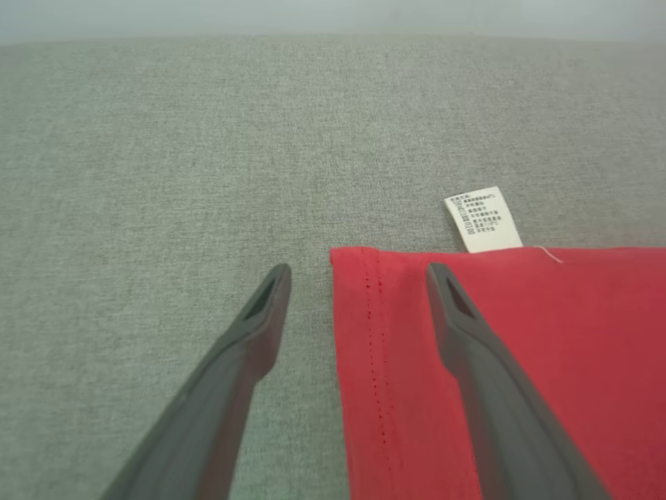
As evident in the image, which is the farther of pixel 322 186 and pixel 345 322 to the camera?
pixel 322 186

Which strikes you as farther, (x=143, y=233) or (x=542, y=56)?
(x=542, y=56)

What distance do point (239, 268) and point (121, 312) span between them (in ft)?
0.146

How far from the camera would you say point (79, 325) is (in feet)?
0.402

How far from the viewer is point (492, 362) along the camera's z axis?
0.226ft

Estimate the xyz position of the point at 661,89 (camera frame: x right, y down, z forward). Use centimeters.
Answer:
(21.0, -10.4, 19.4)

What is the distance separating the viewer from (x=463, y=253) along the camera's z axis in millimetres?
134

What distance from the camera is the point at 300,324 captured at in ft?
0.402

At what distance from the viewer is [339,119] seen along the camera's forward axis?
0.551ft

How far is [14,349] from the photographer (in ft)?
0.392

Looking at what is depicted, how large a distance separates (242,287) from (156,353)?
3.7 centimetres

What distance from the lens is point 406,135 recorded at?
164 millimetres

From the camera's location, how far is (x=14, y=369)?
0.117 meters

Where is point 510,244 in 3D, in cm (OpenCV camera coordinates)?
(7.5, -0.3, 13.7)

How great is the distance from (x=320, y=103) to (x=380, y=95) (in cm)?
3.3

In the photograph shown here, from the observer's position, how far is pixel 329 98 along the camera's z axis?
17.6cm

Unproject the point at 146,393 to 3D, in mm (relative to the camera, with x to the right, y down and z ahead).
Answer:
(-63, 48, 113)

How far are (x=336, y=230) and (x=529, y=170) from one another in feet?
0.328

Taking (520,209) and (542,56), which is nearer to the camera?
(520,209)

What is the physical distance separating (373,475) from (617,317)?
11.1 cm

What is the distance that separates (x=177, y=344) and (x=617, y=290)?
0.171 metres

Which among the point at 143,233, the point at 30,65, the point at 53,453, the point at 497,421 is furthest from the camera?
the point at 30,65

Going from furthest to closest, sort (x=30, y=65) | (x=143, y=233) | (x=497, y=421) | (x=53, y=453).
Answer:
1. (x=30, y=65)
2. (x=143, y=233)
3. (x=53, y=453)
4. (x=497, y=421)
